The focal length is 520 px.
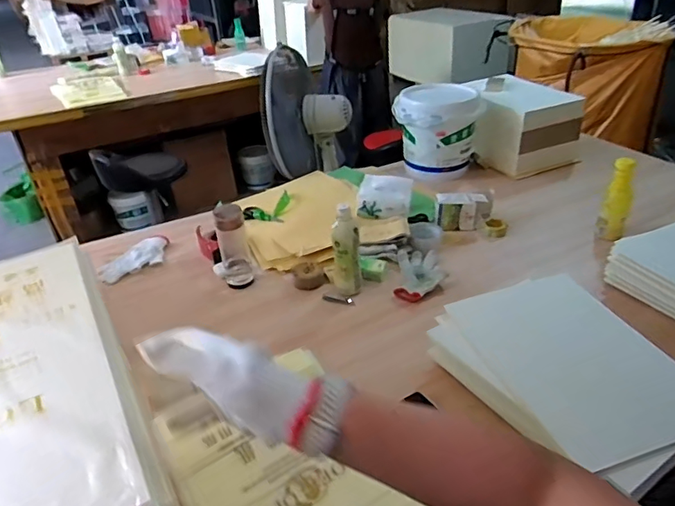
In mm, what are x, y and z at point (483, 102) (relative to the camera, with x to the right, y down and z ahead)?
(418, -430, 1466)

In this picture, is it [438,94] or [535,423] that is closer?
[535,423]

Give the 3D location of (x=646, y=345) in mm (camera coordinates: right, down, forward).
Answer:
(500, 149, 826)

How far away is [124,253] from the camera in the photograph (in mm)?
1306

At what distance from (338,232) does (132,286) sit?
53.0 cm

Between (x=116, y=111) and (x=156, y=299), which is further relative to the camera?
(x=116, y=111)

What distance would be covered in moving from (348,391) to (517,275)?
1.044 m

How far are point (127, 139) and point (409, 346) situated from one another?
7.047ft

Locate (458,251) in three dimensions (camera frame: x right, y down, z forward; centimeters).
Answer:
(32.8, -0.3, 139.0)

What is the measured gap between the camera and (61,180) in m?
2.514

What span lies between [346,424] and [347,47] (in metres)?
2.343

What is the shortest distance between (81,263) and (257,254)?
760 mm

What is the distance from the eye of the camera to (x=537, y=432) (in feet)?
2.405

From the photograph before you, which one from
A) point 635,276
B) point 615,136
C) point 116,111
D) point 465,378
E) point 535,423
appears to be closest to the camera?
point 535,423

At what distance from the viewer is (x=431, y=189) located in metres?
1.675

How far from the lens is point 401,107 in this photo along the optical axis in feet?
5.099

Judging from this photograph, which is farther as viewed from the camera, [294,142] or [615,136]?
[615,136]

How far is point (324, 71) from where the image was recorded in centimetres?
260.7

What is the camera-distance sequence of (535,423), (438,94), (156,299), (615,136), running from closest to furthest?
(535,423) → (156,299) → (438,94) → (615,136)

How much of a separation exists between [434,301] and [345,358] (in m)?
0.235

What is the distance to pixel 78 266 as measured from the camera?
55.2cm

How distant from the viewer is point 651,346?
82.3 cm

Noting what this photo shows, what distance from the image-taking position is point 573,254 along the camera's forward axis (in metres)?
1.196
